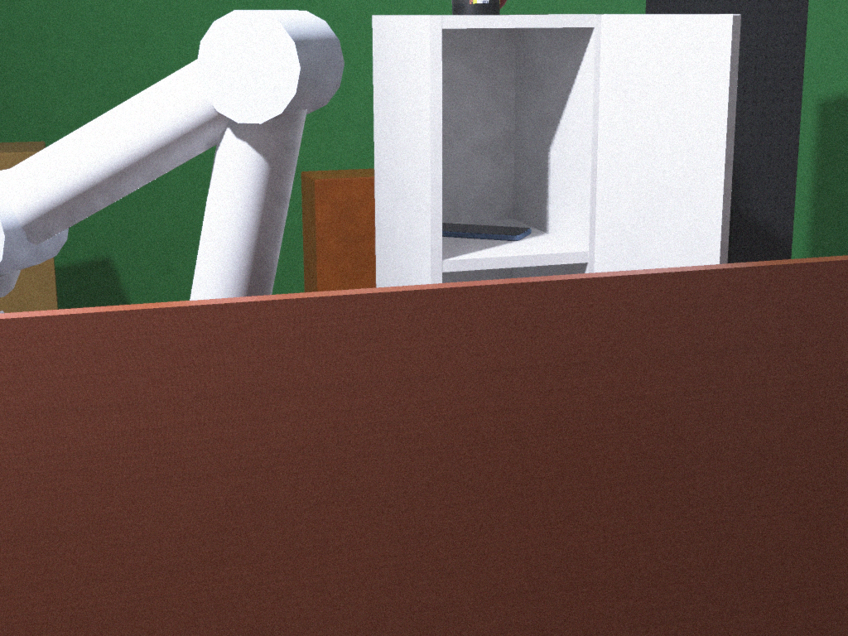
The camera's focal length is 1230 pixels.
Operator: Looking at this photo, would you say the phone @ x=484, y=232 is nearer to the camera than the spot at pixel x=431, y=439?
A. Yes
B. No
Robot: B
Operator: Where along the depth axis is the spot at pixel x=252, y=338, counting from the camera?
A. 1.08 m
B. 0.49 m
Robot: A
Operator: I'd like the distance from the camera to the spot at pixel x=281, y=269.
A. 2.15 m
B. 9.84 m
C. 4.60 m
Robot: C
Operator: Check whether the distance from the camera to the spot at pixel x=245, y=240 is below 0.57 m.
A. No
B. Yes
Robot: A
Operator: What distance separates the phone @ x=484, y=232 from the spot at pixel x=241, y=271?
A. 2.50 m
B. 0.60 m
C. 1.23 m
Robot: B
Operator: In this picture, how far from the camera is the spot at pixel x=739, y=300?
A. 1.21 m
B. 1.95 m
Robot: A
Operator: Give the depth of the spot at pixel x=807, y=445 relative to the camera.
A. 0.58 m
B. 2.78 m
C. 0.27 m
D. 1.27 m
Robot: D
Operator: If I drew a straight line from the spot at pixel x=739, y=300 to the spot at pixel x=281, y=269, how long would it be?
A. 7.15 m
B. 14.62 m
C. 1.71 m
D. 3.50 m
Robot: D
